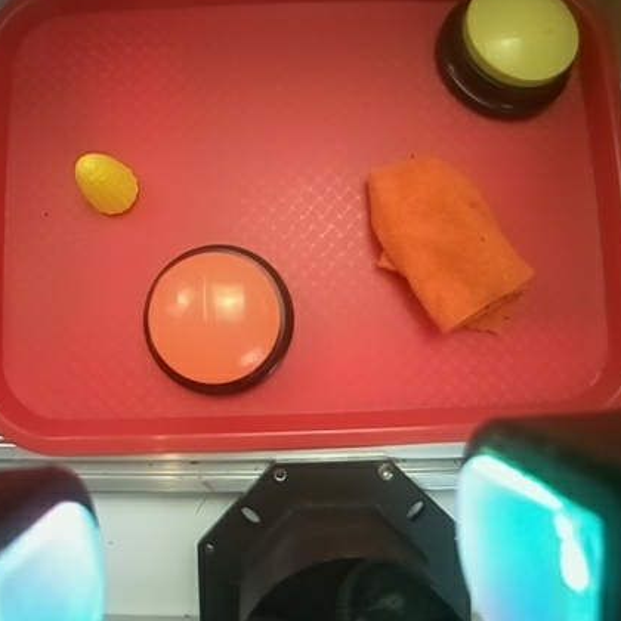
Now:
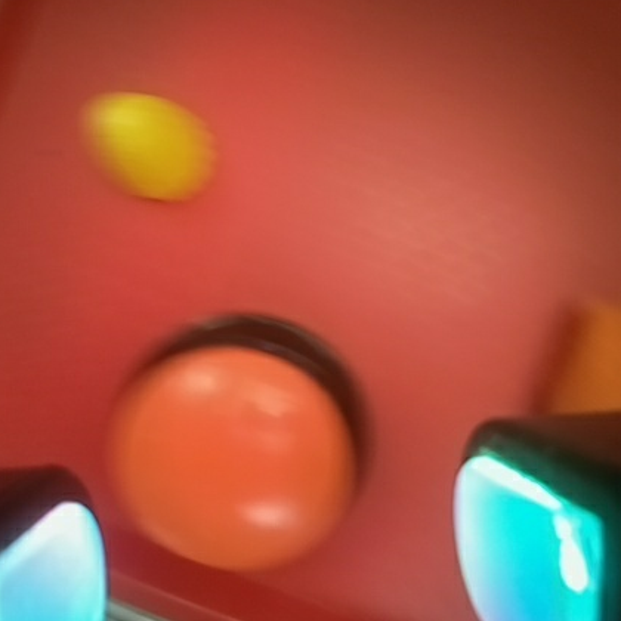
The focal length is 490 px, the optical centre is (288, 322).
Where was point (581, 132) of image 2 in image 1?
[367, 87]
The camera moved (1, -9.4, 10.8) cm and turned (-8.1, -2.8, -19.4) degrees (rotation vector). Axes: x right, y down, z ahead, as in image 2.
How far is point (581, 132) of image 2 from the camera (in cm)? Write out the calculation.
In image 1: (367, 87)
Lens distortion: too large to triangulate
Depth: about 17.8 cm
